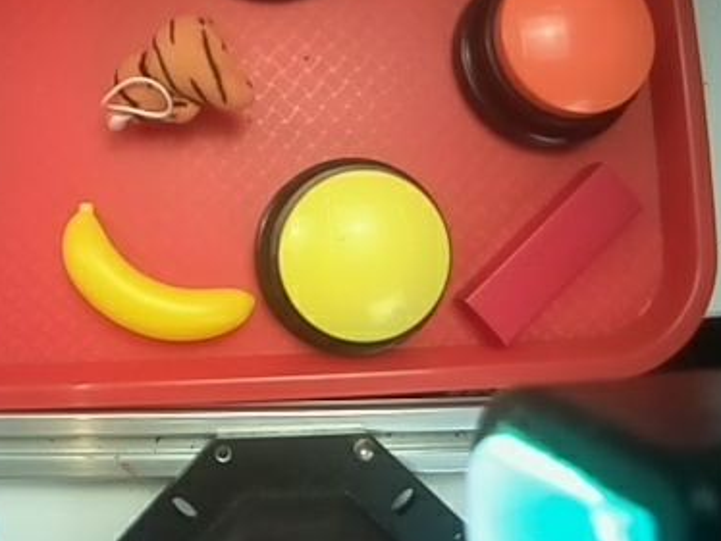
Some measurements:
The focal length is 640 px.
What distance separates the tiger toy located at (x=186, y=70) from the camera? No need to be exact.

24 cm

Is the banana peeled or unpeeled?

Unpeeled

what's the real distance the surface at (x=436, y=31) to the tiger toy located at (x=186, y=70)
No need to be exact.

12 cm

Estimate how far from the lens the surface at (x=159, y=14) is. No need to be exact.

28 cm

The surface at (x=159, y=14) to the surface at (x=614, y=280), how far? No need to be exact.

25 cm

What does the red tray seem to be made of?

The red tray seems to be made of hard plastic.

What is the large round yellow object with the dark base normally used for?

Being pressed as a button

